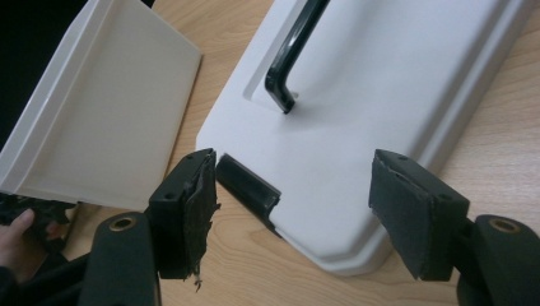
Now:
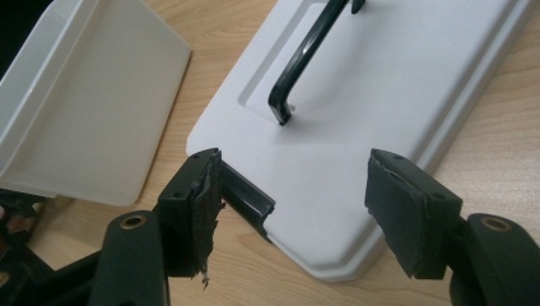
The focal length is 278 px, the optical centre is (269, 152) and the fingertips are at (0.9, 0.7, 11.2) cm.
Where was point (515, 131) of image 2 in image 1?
out of view
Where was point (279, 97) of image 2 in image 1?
[275, 81]
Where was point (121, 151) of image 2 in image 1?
[136, 155]
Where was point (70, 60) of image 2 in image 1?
[83, 69]
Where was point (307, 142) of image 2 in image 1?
[311, 128]
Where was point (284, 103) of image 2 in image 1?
[284, 89]
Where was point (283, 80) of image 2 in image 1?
[278, 63]
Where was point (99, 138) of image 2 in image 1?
[114, 143]
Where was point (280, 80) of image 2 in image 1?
[275, 63]
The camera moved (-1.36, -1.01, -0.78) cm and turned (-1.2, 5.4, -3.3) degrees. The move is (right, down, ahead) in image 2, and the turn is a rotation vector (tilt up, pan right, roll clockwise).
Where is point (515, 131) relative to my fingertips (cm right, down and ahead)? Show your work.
Same point in image 1: out of view, so can't triangulate
Depth ≈ 14.0 cm
Right of the camera = (x - centre x) × depth / focal length = (515 - 269) × 14.0 / 278 = 12.4 cm
Down from the camera = (y - centre y) × depth / focal length = (131 - 152) × 14.0 / 278 = -1.1 cm
From the fingertips = (right, down, depth) - fingertips = (12.4, -1.1, 14.0) - (0.9, 0.7, 11.2) = (11.5, -1.8, 2.8) cm
Between the fingers? no
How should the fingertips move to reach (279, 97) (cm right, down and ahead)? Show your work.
Same point in image 1: (275, 81)
Lens distortion: small
Without the rotation = (275, 81) rotated by (1.2, -5.4, 3.3) degrees = (253, 74)
Parallax in x = 253 - 279 = -26 px
Pixels from centre = 253 - 269 = -16 px
Depth = (focal length × move right - pixels from centre × move ahead) / parallax = (278 × (-1.36) - (-16) × (-0.78)) / (-26) = (-378.08 - 12.48) / (-26) = -390.56 / (-26) = 15.0 cm
Right of the camera = (x - centre x) × depth / focal length = (279 - 269) × 15.0 / 278 = 0.5 cm
Down from the camera = (y - centre y) × depth / focal length = (97 - 152) × 15.0 / 278 = -3.0 cm
From the fingertips = (right, down, depth) - fingertips = (0.5, -3.0, 15.0) - (0.9, 0.7, 11.2) = (-0.4, -3.7, 3.8) cm
Between the fingers? no
